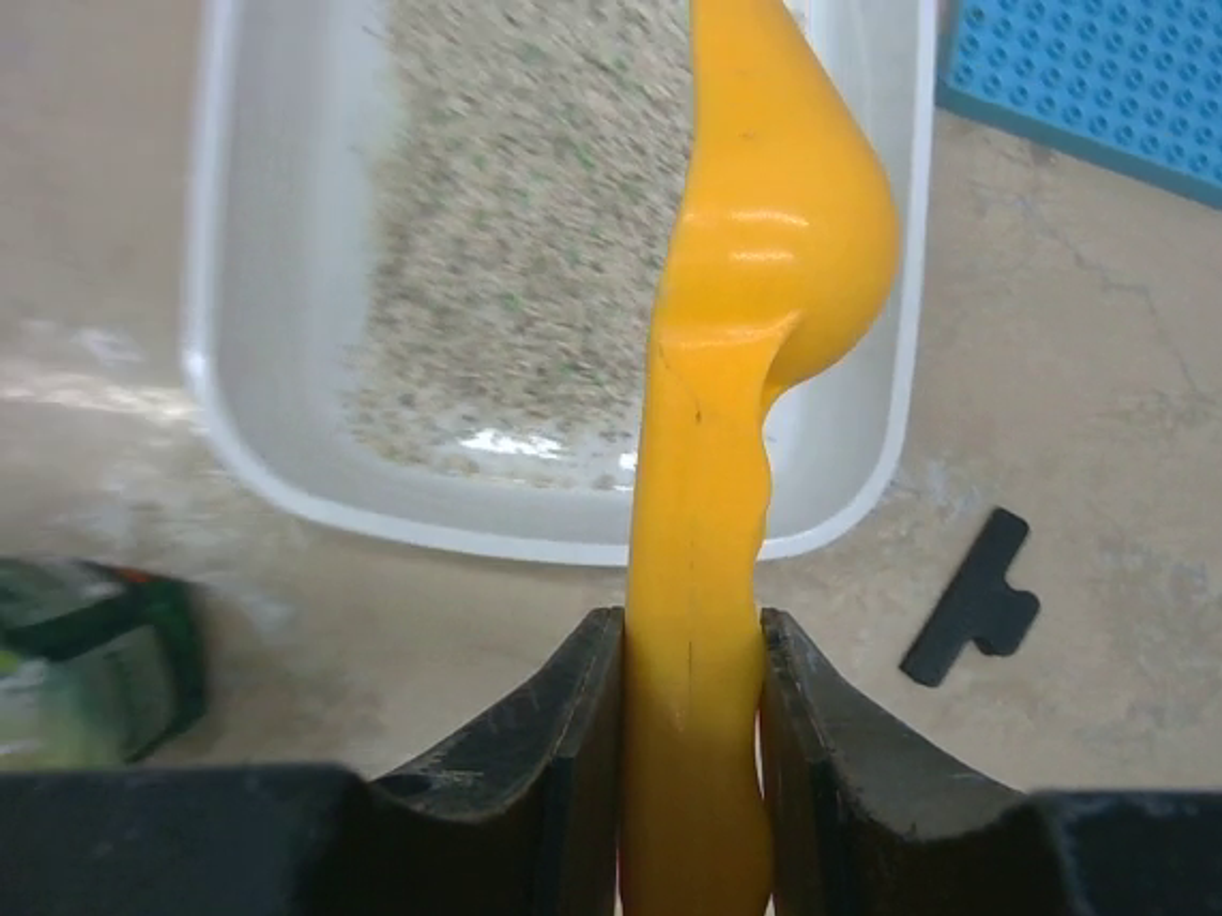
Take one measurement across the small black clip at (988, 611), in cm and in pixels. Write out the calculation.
True span: about 4.5 cm
Edges: (946, 586), (1024, 634)
Span in the image = sqrt((1024 - 946)^2 + (634 - 586)^2) = 92 px
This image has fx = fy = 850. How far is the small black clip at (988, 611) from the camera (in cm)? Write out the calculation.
Depth = focal length * true span / span in the image = 850 * 4.5 / 92 = 41.6 cm
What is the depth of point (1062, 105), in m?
0.440
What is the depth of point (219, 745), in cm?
36.2
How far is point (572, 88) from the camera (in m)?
0.396
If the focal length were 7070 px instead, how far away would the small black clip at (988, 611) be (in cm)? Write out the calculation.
Depth = focal length * true span / span in the image = 7070 * 4.5 / 92 = 345.8 cm
